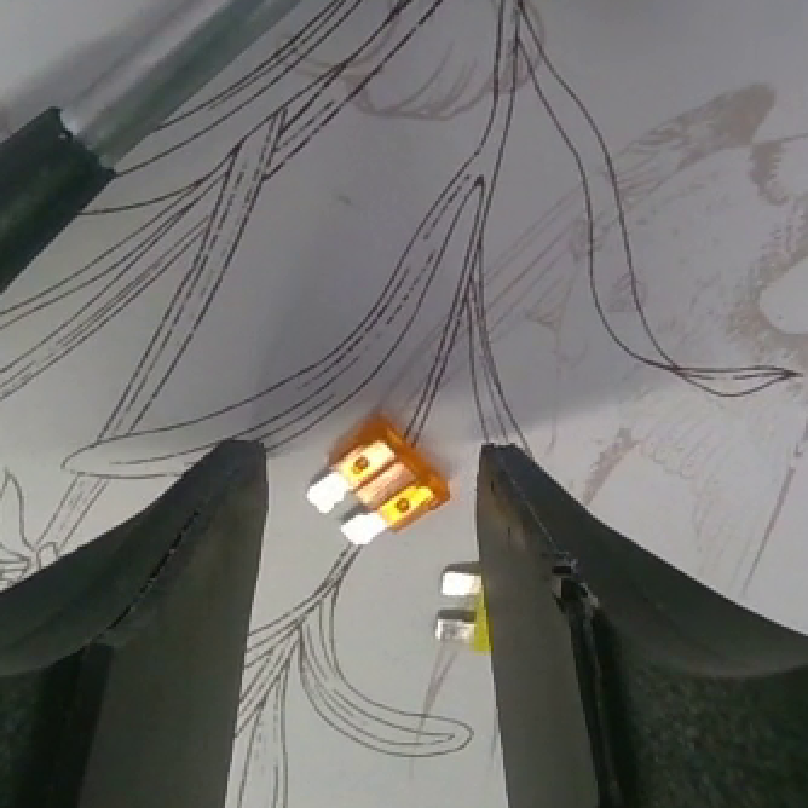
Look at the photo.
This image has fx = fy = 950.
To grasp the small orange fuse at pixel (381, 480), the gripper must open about 1.9 centimeters.
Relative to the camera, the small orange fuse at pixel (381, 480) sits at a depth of 15.7 centimeters.
